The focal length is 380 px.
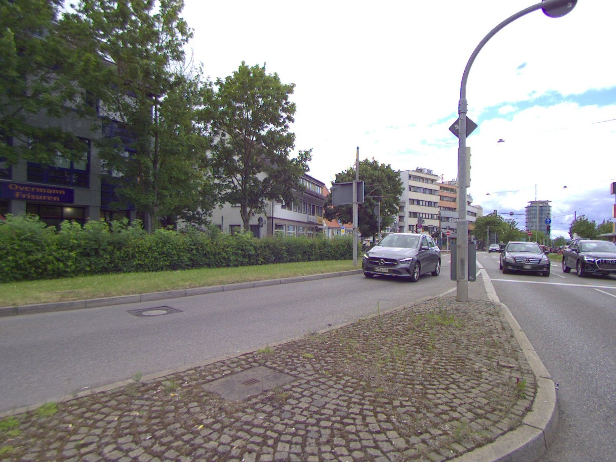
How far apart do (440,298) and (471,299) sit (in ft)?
2.30

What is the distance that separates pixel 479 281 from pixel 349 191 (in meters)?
6.30

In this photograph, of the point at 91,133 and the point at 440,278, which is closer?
the point at 440,278

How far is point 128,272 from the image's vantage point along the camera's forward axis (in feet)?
34.8

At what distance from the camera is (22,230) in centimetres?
996

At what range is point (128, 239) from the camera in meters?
12.4

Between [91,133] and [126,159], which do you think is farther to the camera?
[91,133]

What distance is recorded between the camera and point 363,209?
141 ft

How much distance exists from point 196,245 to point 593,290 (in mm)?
13107

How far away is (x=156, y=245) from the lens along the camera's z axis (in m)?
13.3

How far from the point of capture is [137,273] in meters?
10.3

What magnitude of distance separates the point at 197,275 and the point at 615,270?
16642 millimetres

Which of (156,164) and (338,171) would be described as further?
(338,171)

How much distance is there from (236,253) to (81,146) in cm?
942

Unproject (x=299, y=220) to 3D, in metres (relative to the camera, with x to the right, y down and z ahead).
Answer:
(-0.97, -1.16, 43.53)

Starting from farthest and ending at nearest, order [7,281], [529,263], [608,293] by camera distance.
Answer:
[529,263], [608,293], [7,281]

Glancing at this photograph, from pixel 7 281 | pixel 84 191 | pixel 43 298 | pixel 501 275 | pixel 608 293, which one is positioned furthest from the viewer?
pixel 84 191

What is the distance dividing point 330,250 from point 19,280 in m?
16.7

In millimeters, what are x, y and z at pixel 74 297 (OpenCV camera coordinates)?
(-4315, 1175, 6868)

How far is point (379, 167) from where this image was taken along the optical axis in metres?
47.0

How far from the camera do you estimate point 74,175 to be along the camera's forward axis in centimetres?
2101

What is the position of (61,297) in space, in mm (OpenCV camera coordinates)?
(-4444, 1152, 6683)

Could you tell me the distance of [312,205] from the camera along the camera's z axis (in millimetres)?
48403
